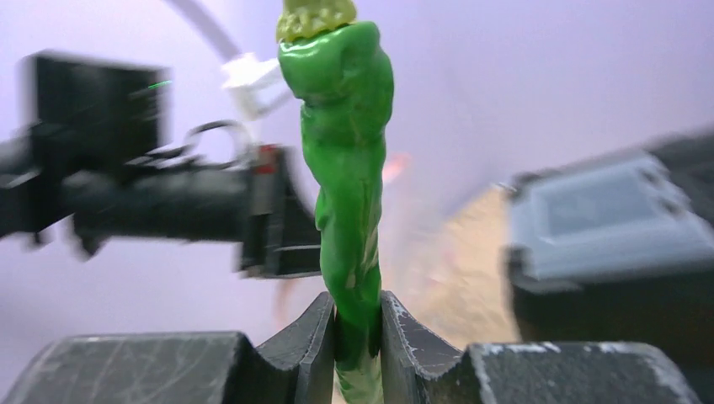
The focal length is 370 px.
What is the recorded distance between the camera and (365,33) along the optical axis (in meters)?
0.075

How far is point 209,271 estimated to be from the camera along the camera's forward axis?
64.4 centimetres

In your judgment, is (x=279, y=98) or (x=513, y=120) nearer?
(x=279, y=98)

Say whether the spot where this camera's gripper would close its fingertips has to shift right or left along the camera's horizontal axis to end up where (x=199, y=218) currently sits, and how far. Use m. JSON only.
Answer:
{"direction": "left", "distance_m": 0.112}

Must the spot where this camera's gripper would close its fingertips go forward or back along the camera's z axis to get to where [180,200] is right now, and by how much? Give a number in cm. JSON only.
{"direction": "forward", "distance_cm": 10.5}

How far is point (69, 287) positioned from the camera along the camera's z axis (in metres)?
0.561

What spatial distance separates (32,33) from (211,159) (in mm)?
282

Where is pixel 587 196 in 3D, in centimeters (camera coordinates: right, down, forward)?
(18.5, -0.8, 30.0)

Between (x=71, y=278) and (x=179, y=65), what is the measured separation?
0.374m

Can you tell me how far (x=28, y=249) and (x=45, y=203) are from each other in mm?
424

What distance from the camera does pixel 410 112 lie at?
2.490 feet

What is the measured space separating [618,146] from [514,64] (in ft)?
0.699

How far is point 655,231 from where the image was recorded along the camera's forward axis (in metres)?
0.235

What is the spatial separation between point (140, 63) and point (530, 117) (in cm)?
66.1

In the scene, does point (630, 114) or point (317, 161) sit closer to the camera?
point (317, 161)

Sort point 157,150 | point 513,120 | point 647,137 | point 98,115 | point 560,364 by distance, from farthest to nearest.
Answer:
point 513,120 > point 647,137 > point 157,150 > point 98,115 > point 560,364

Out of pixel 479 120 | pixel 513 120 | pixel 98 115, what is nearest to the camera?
pixel 98 115

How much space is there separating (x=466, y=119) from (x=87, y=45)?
69.8 centimetres

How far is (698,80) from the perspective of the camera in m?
0.424

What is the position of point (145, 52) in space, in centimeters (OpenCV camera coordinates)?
(-33.7, -23.8, 55.8)

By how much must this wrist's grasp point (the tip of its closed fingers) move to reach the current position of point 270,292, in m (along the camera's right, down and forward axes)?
(-0.174, 0.127, 0.548)

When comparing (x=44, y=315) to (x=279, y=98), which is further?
(x=44, y=315)

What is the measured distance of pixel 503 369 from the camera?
32mm

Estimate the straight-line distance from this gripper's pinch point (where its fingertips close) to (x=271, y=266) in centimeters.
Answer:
14.5

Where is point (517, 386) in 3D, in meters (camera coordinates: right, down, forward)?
(0.013, 0.015, 0.031)

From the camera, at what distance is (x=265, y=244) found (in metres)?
0.271

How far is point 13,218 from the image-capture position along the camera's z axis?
0.728 feet
